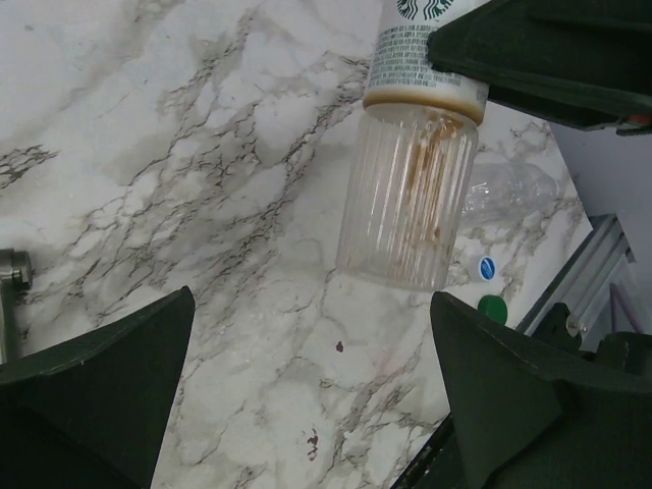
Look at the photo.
Which is nearer to the camera, would you say: the spot at column 349, row 367 or the spot at column 505, row 176? Answer: spot at column 349, row 367
Estimate the distance from the camera to the spot at column 431, row 254. I need it in m. Just the number. Answer: 0.174
Estimate the distance from the camera to the spot at column 124, row 456. I need it in m. Just the number. Answer: 0.099
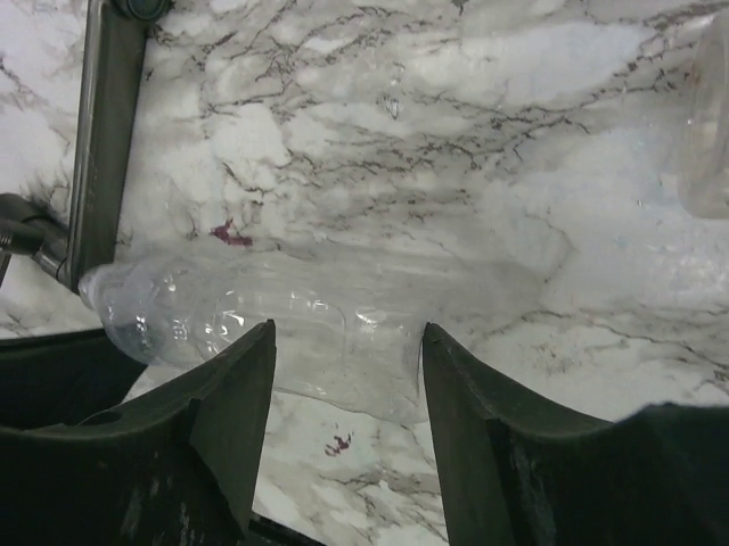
Which is nearer to the camera, would you say: the spot at column 486, row 287 or the spot at column 121, row 423? Answer: spot at column 121, row 423
Estimate the distance from the camera to the spot at column 490, row 438. I need it in m. Just the number. Answer: 0.072
Estimate the distance from the camera to the spot at column 584, row 200. I need it in m. Just the number. Answer: 0.161
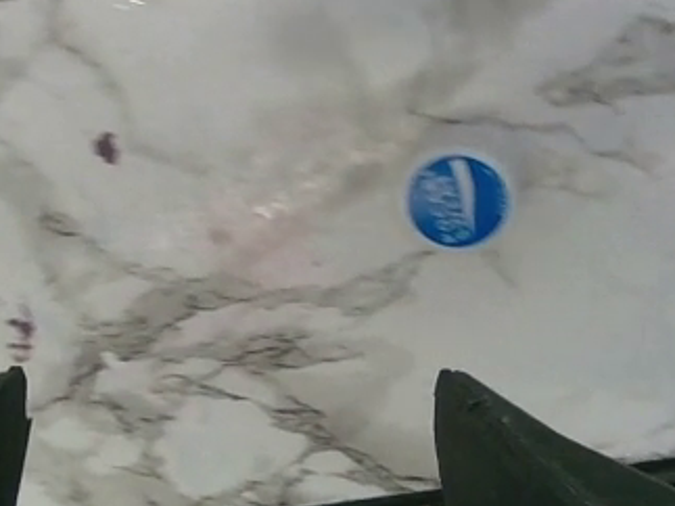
Estimate the distance from the camera to the spot at column 147, row 143. I need it in m. Just the number. Answer: 0.233
Estimate the distance from the camera to the spot at column 563, row 327. I need it in m. Just the number. Answer: 0.233
